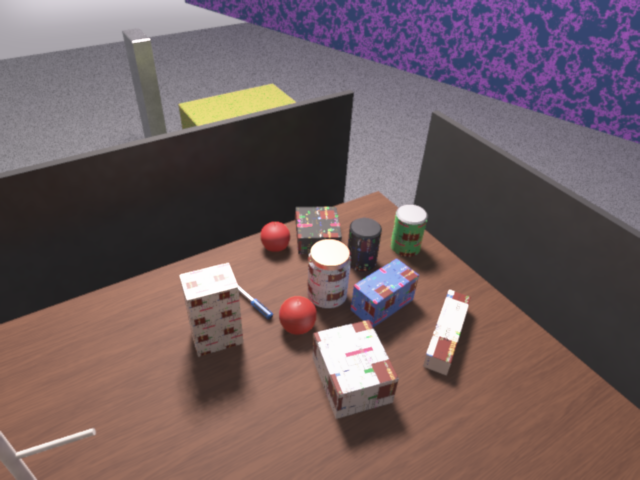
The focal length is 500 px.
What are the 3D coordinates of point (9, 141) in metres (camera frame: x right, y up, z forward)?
(-2.057, 0.652, 3.305)

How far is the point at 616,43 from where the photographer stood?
3.402 meters

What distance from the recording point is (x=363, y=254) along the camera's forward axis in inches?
44.83

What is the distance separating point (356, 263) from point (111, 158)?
0.605 metres

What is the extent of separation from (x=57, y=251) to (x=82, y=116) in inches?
110.46

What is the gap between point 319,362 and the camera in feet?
3.069

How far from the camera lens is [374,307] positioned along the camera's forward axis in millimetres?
1011

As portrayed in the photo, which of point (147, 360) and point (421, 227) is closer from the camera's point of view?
point (147, 360)

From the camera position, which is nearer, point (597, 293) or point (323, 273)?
point (323, 273)

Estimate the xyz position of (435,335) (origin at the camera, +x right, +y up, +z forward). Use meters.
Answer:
(0.230, -0.190, 0.993)

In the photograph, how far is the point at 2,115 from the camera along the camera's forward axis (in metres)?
3.566

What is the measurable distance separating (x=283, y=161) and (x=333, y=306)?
505mm

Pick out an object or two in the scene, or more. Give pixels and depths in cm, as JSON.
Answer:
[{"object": "screwdriver", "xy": [257, 305], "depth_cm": 106.4}]

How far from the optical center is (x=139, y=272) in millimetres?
1356

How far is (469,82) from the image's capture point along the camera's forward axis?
4168 millimetres

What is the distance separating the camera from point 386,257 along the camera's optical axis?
48.04 inches

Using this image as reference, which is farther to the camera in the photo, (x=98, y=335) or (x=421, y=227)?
(x=421, y=227)

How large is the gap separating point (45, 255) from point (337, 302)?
0.698m
